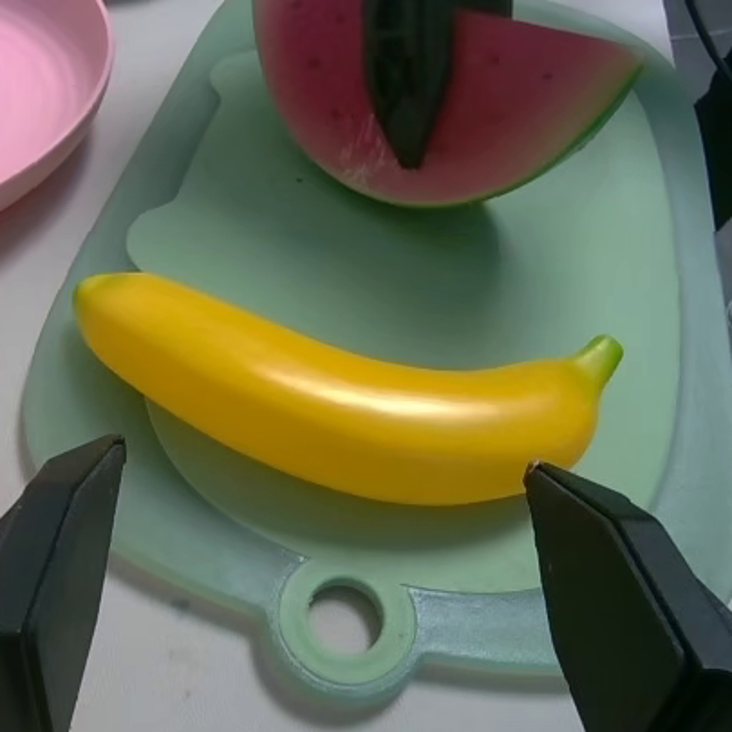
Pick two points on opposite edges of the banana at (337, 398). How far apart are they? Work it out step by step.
True size ~ 13.8 cm
Endpoints: (109, 367), (592, 433)
Size in the image = sqrt((592 - 109)**2 + (433 - 367)**2) = 487 px
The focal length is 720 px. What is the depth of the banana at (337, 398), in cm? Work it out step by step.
Depth = focal length * true size / size in the image = 720 * 13.8 / 487 = 20.4 cm
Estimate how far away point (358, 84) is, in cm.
24.2
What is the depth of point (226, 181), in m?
0.272
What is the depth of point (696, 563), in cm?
20.1
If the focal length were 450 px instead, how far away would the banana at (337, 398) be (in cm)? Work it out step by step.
Depth = focal length * true size / size in the image = 450 * 13.8 / 487 = 12.8 cm
